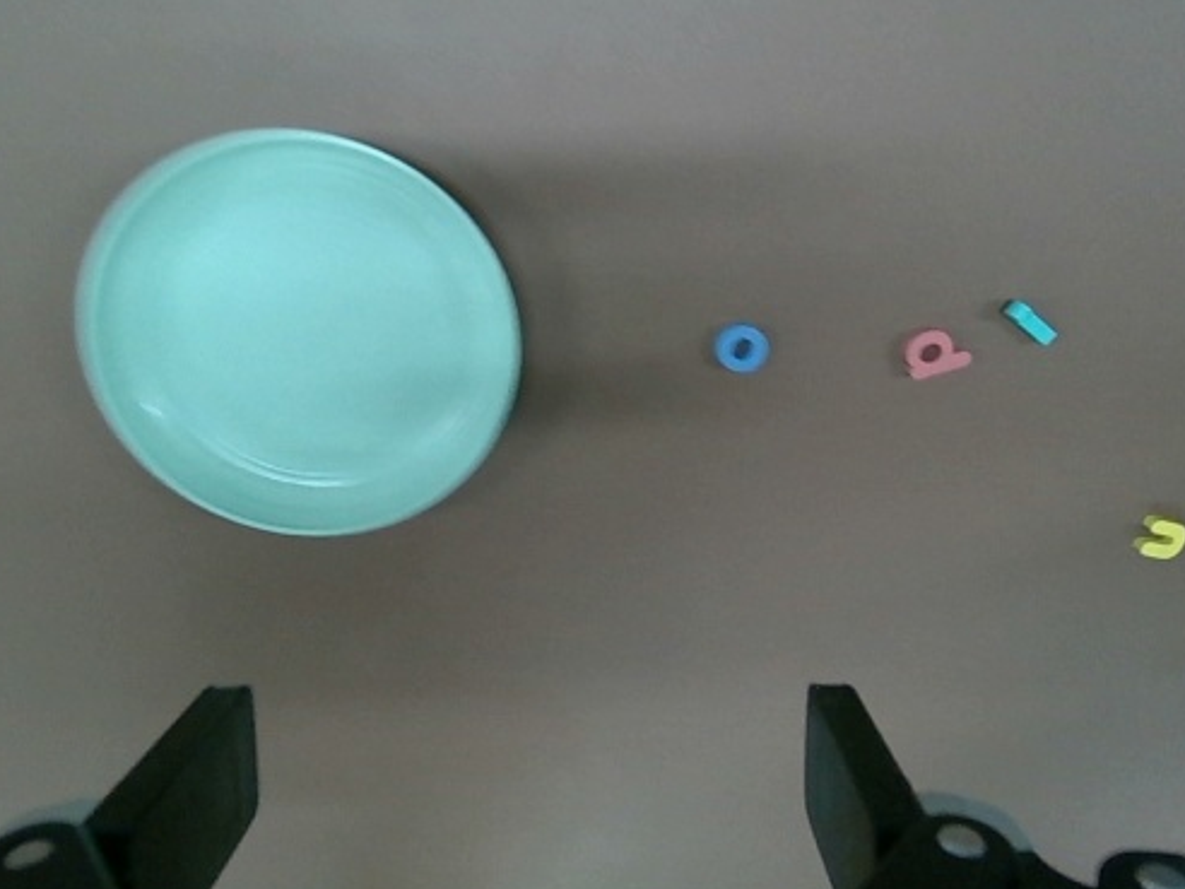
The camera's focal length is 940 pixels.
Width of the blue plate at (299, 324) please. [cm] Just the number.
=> 20.0
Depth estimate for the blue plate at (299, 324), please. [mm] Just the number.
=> 451
